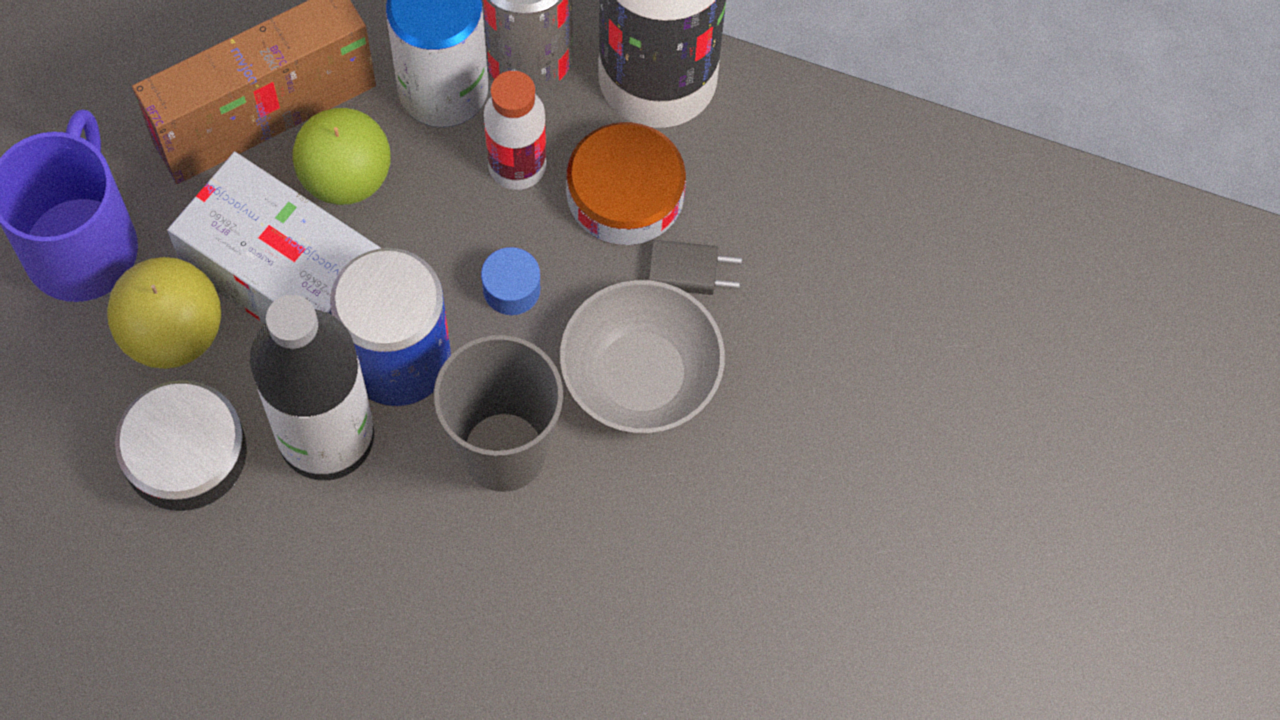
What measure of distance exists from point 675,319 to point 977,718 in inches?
13.52

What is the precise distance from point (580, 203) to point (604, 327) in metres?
0.090

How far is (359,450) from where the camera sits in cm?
156.5

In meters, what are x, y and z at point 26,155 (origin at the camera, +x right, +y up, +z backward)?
(-0.418, 0.139, -1.575)

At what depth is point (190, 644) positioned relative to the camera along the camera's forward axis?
1.540 meters

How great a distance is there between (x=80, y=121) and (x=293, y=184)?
0.161 metres

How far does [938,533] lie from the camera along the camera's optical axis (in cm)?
158.1

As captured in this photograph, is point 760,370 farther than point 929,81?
No

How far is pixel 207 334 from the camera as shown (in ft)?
5.171

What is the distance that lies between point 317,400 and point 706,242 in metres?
0.344

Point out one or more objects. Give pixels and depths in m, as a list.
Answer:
- bottle (312, 390): 1.443 m

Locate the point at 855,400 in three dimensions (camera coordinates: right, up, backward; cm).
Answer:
(15.1, -2.8, -161.6)

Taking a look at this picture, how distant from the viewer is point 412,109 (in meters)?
1.673

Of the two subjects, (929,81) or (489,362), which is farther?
(929,81)

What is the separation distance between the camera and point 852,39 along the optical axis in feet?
8.786

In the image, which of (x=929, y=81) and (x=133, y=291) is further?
(x=929, y=81)

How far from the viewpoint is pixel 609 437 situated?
5.254ft

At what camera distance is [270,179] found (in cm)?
159.5
